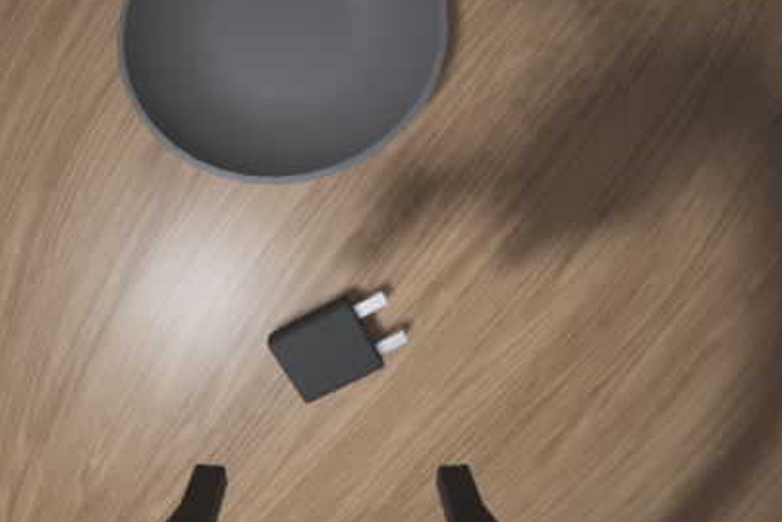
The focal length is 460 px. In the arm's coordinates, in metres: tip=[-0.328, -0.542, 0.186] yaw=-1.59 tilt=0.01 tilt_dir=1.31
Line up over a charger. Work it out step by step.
Charger: pixel (331, 347)
Spot straight below the gripper: (334, 341)
Offset right in the image ≈ -0.001 m
Offset up in the image ≈ -0.003 m
Image right, in the arm's axes = (cos(yaw), sin(yaw)) = (cos(-1.59), sin(-1.59)) = (-0.019, -1.000)
Image up, in the arm's axes = (-sin(yaw), cos(yaw)) = (1.000, -0.019)
Move = offset right · image right + offset up · image up = -0.001 · (-0.019, -1.000) + (-0.003) · (1.000, -0.019) = (-0.003, 0.001) m
Goal = tip + move = (-0.328, -0.542) + (-0.003, 0.001) = (-0.331, -0.541) m
Distance to move = √((-0.003)² + 0.001²) = 0.003 m
Lined up before moving (within 0.02 m)? 0.003 < 0.02, so yes
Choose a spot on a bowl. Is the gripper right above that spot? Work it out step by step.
Bowl: pixel (282, 33)
Spot straight below the gripper: (334, 341)
Offset right in the image ≈ -0.023 m
Offset up in the image ≈ 0.141 m
Image right, in the arm's axes = (cos(yaw), sin(yaw)) = (cos(-1.59), sin(-1.59)) = (-0.019, -1.000)
Image up, in the arm's axes = (-sin(yaw), cos(yaw)) = (1.000, -0.019)
Move = offset right · image right + offset up · image up = -0.023 · (-0.019, -1.000) + 0.141 · (1.000, -0.019) = (0.141, 0.020) m
Goal = tip + move = (-0.328, -0.542) + (0.141, 0.020) = (-0.187, -0.522) m
Distance to move = √(0.141² + 0.020²) = 0.142 m
Lined up (within 0.02 m)? 0.142 ≥ 0.02, so no
